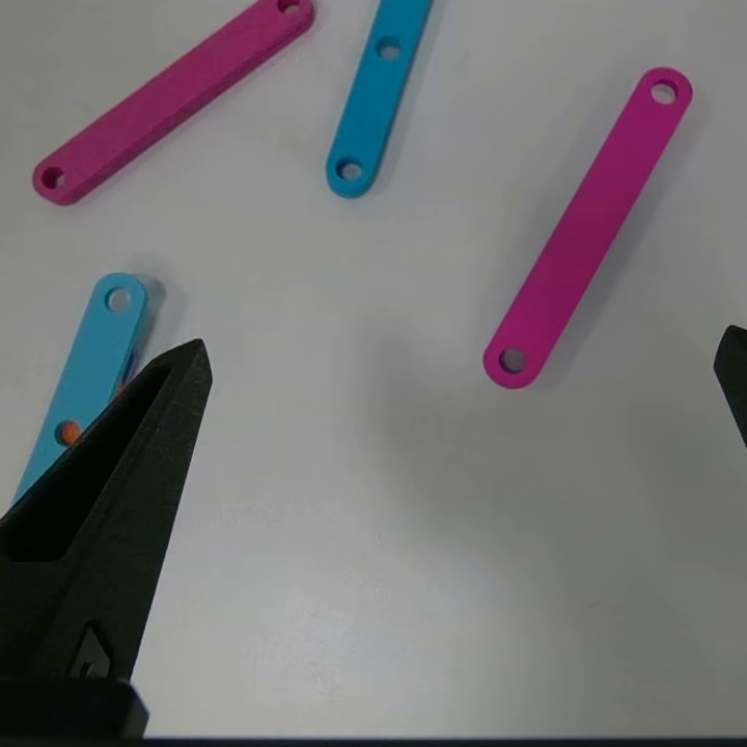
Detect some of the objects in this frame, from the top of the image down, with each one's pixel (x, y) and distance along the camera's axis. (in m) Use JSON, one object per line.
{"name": "magenta plastic strip", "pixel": [172, 97], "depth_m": 0.254}
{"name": "blue plastic strip", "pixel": [353, 164], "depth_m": 0.254}
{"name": "magenta plastic strip", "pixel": [521, 346], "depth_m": 0.228}
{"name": "blue plastic strip", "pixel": [101, 356], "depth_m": 0.237}

